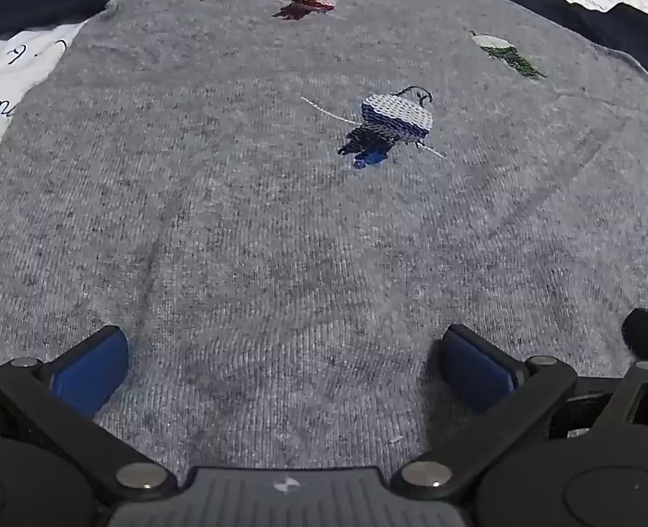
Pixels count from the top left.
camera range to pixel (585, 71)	29.5 centimeters.
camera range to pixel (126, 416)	11.5 centimeters.
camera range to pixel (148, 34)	24.5 centimeters.
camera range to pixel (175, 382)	12.2 centimeters.
